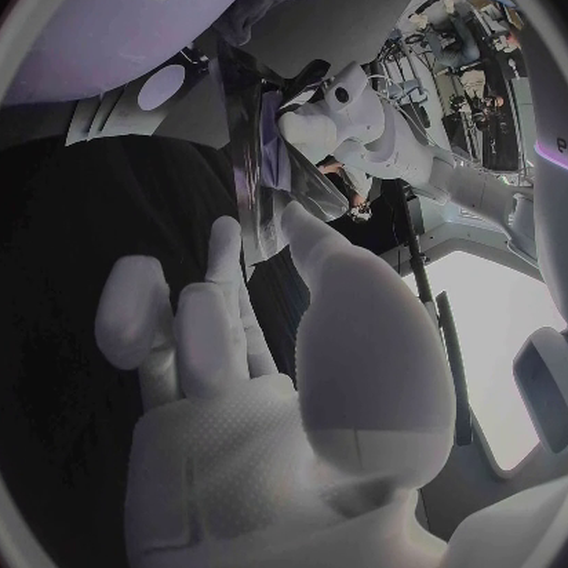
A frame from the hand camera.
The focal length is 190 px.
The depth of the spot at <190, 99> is 27.2 cm.
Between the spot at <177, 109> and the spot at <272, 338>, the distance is 112.0 cm.
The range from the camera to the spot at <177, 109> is 26.8 cm.
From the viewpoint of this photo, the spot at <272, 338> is 122.5 cm away.
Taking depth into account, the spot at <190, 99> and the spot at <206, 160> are 87.0 cm apart.
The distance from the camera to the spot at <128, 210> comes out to 47.7 cm.
